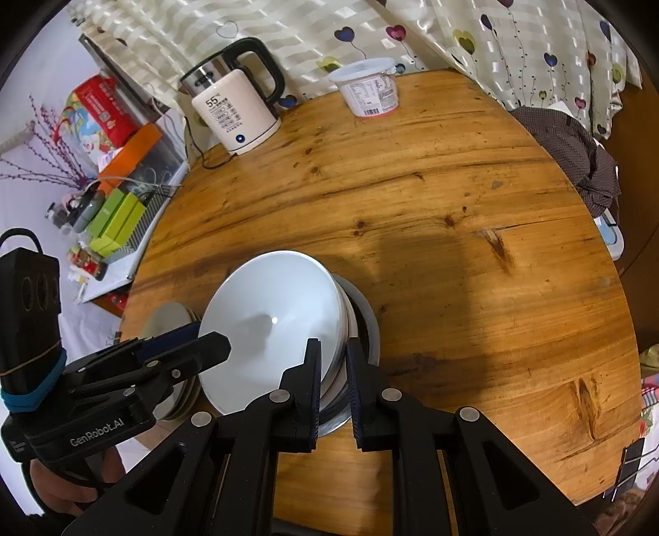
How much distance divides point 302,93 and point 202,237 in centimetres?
44.2

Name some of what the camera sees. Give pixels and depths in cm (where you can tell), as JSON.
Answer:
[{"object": "cluttered shelf", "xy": [111, 198]}, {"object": "white bowl", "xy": [272, 326], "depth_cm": 17.9}]

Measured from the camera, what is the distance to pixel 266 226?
1.039ft

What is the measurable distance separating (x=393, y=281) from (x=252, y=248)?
0.183 meters

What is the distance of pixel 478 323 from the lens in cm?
16.6

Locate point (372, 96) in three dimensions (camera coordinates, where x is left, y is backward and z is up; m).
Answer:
(-0.068, -0.320, 0.291)

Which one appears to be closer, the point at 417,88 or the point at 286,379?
the point at 286,379

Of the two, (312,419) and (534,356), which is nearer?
(312,419)

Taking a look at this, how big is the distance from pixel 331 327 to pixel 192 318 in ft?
0.607

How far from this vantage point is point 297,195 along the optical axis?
324 mm

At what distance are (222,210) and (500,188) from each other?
0.403 m

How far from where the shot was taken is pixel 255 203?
35.7 cm

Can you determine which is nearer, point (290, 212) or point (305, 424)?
point (305, 424)

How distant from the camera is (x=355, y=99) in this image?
0.335 m

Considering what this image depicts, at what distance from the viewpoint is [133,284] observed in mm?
442

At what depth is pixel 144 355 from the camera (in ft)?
0.455

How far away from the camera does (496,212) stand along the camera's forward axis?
199 millimetres

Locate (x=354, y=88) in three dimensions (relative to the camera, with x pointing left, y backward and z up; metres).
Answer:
(-0.039, -0.312, 0.299)
